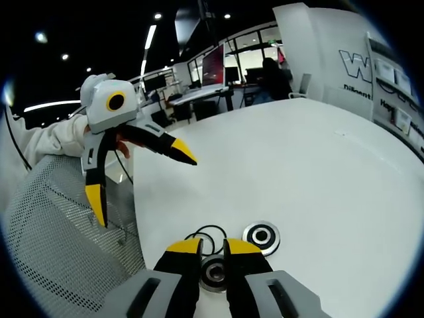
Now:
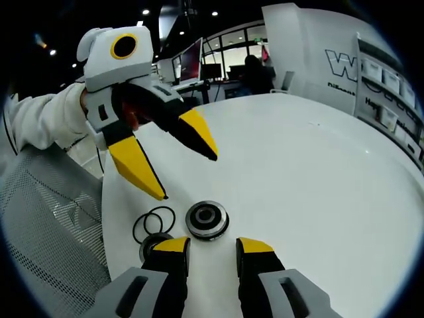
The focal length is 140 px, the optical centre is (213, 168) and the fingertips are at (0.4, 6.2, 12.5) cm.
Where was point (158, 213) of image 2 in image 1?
[207, 233]
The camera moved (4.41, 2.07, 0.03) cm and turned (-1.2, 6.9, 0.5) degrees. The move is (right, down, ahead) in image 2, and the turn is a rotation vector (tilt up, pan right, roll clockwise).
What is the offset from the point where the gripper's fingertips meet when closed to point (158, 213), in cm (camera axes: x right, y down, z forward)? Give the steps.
Same point in image 1: (207, 233)
Lens distortion: too large to triangulate
Estimated depth ≈ 16.6 cm
Right of the camera ≈ -7.2 cm
Down from the camera ≈ 5.8 cm
From the fingertips = (right, down, depth) − fingertips = (-7.2, 5.8, 16.6) − (0.4, 6.2, 12.5) = (-7.6, -0.4, 4.1) cm
Would closing now pinch that exact spot? no
